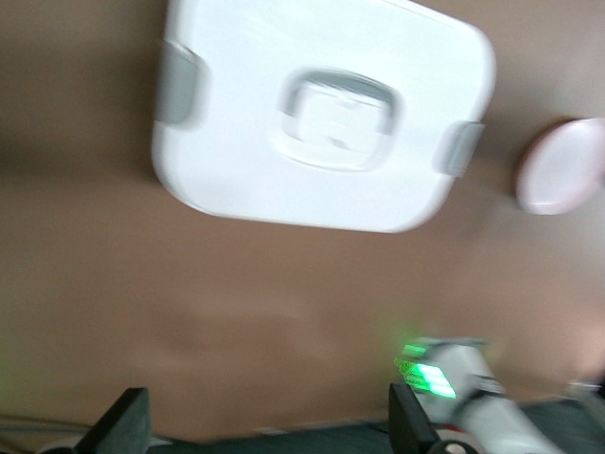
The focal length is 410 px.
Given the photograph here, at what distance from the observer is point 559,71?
0.669 m

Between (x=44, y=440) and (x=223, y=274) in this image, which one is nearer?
(x=223, y=274)

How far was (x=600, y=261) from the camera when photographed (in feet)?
3.250

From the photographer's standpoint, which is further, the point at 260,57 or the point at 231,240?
the point at 231,240

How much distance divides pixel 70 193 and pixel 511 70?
2.185ft

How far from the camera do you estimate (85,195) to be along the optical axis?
1.738 feet

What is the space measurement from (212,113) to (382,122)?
18.1 centimetres

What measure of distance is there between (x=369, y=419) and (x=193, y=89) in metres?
0.947

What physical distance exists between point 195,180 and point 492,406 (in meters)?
0.760

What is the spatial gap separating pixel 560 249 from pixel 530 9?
1.784 ft

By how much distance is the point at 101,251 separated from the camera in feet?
1.884

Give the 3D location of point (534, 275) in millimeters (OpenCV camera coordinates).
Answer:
(534, 112, 935)

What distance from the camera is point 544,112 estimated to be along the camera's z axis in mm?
703

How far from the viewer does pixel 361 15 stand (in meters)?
0.381

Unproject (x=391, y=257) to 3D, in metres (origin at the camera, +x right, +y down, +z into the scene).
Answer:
(0.166, 0.057, 0.760)

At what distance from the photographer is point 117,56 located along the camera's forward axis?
465 mm

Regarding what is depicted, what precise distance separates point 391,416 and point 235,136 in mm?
316

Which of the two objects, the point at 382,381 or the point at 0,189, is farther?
the point at 382,381

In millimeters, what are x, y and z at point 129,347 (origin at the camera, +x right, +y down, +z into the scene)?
(-293, 204, 673)

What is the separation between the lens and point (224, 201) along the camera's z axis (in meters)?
0.429

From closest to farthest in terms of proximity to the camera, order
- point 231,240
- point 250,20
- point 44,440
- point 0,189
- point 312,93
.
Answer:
1. point 250,20
2. point 312,93
3. point 0,189
4. point 231,240
5. point 44,440

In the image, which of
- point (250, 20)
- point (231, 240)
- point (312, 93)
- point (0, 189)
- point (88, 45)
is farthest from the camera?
point (231, 240)

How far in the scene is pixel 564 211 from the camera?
85.3 centimetres
